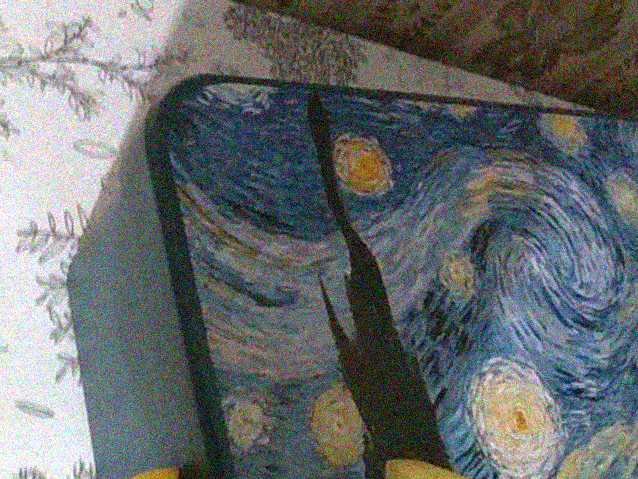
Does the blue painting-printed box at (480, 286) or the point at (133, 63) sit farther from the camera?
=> The point at (133, 63).
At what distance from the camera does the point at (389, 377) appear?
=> 10.1 cm.
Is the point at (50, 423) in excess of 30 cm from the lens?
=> No.
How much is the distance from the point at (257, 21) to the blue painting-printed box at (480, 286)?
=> 14.5 cm.
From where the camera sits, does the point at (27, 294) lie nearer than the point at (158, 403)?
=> No.
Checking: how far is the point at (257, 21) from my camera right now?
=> 22.5 cm.
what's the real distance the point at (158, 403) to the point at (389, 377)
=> 3.7 cm.
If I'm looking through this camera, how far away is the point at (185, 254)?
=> 8.8 cm.
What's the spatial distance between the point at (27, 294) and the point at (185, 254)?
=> 8.1 cm.
